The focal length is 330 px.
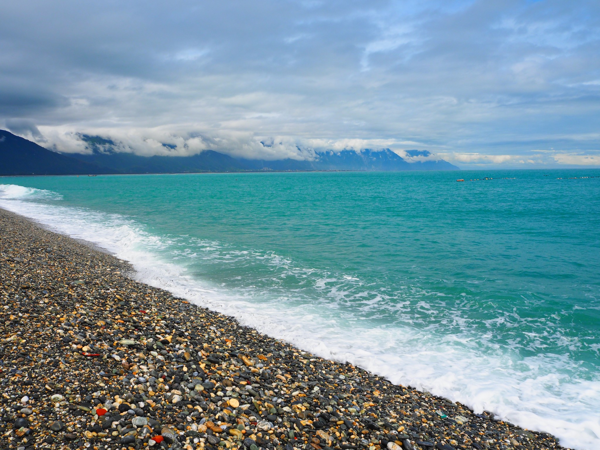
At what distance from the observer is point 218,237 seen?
2994cm

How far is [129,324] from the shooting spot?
9.59 meters

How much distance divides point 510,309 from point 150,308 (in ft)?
49.3

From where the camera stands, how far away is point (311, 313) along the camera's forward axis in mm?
14102

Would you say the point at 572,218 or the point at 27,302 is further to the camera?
the point at 572,218

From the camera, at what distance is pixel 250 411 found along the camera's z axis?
6.56m

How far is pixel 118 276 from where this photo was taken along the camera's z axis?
16.3 m

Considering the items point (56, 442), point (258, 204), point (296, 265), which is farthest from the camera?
point (258, 204)

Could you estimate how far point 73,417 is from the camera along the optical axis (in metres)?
5.66

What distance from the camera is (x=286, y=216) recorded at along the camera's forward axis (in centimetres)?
4450

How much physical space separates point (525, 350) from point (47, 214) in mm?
50468

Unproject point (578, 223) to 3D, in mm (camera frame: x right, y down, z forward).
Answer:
(32545, -189, 39094)

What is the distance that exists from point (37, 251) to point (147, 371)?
15.2 metres

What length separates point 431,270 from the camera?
20.5 meters

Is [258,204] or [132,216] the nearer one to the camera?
[132,216]

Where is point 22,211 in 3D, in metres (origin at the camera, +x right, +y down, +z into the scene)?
(-35.41, -1.67, 42.72)

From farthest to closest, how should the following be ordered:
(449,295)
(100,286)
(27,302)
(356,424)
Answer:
(449,295), (100,286), (27,302), (356,424)

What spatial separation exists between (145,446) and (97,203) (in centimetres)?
6691

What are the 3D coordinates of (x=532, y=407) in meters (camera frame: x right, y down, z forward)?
(5.96, 4.67, 8.56)

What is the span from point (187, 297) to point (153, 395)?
826cm

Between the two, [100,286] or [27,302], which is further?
[100,286]

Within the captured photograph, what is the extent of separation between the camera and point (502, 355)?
36.8 ft

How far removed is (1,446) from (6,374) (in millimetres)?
1933
